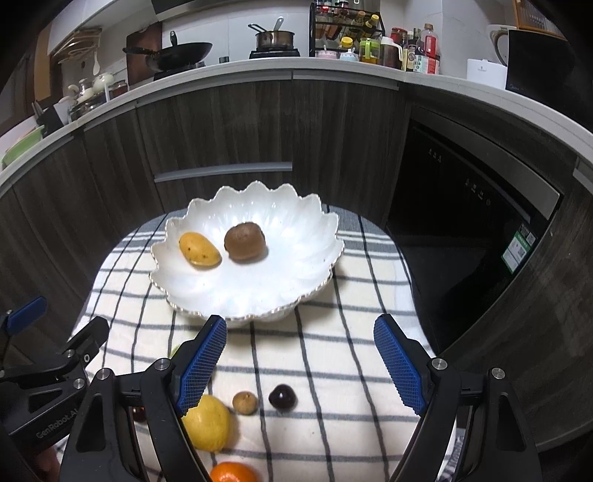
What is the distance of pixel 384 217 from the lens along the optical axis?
3.130 ft

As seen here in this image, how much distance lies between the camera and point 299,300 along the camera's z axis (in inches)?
9.68

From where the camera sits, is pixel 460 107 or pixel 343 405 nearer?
pixel 343 405

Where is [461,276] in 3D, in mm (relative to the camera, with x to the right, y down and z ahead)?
(391, 51, 449)

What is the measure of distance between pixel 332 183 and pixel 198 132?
54.3 cm

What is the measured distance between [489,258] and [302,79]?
2.346ft

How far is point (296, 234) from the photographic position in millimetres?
391

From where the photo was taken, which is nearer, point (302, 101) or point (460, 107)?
point (460, 107)

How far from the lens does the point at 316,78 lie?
565 mm

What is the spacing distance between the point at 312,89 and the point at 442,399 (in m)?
0.79

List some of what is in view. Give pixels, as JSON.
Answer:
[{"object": "green sticker", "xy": [519, 250]}]

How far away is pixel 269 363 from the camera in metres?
0.25

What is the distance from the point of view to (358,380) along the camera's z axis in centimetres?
23.2

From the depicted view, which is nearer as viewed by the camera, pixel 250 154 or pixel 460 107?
pixel 460 107

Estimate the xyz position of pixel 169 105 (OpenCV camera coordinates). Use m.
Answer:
(-0.462, -0.532, 0.581)

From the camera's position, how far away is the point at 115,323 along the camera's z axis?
0.26 meters

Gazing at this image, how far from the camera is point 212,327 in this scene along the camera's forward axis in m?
0.10

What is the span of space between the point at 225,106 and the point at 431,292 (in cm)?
88.6
